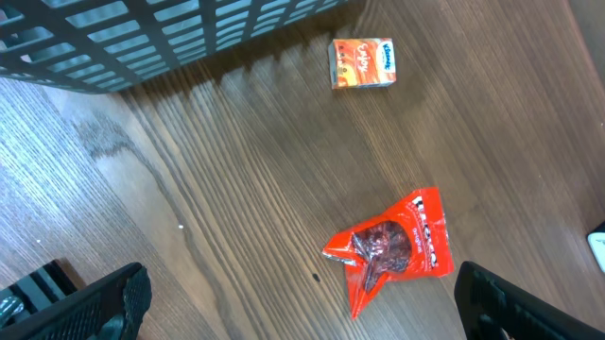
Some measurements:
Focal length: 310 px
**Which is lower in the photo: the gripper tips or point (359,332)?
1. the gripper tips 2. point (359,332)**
2.

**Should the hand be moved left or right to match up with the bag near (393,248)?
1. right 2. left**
1.

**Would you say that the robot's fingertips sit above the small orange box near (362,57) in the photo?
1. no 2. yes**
1.

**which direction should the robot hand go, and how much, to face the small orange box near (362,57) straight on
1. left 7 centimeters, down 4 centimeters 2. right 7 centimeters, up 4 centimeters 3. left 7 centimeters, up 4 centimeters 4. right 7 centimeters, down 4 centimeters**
2.

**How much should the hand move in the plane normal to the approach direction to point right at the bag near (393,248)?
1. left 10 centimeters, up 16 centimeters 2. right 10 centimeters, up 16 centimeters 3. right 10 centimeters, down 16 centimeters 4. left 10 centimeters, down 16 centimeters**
3.

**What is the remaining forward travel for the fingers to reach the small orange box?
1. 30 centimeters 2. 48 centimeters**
1.

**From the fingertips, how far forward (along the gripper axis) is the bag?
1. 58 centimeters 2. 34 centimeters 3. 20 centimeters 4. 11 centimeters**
3.

